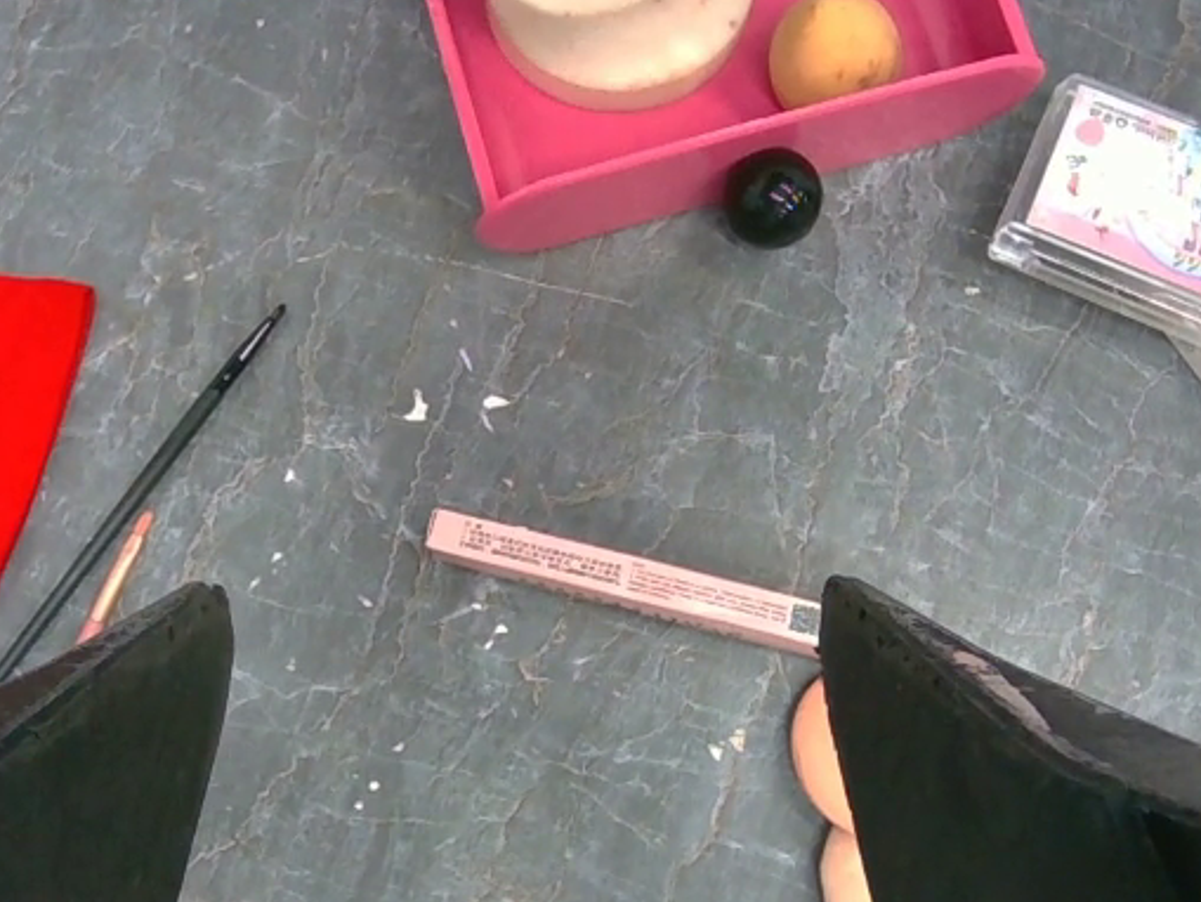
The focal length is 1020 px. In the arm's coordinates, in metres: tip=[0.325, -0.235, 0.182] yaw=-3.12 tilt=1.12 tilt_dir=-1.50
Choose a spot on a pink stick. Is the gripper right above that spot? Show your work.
Pink stick: pixel (624, 582)
Going straight down, the gripper lands at: (580, 665)
Gap right in the image ≈ 0.014 m
Gap up in the image ≈ 0.023 m
Image right, in the arm's axes = (cos(yaw), sin(yaw)) = (cos(-3.12), sin(-3.12)) = (-1.000, -0.022)
Image up, in the arm's axes = (-sin(yaw), cos(yaw)) = (0.022, -1.000)
Move = gap right * image right + gap up * image up = 0.014 * (-1.000, -0.022) + 0.023 * (0.022, -1.000) = (-0.013, -0.023) m
Goal = tip + move = (0.325, -0.235) + (-0.013, -0.023) = (0.312, -0.258) m
Length of the move = sqrt((-0.013)^2 + (-0.023)^2) = 0.026 m
Lined up (within 0.02 m)? 0.026 >= 0.02, so no
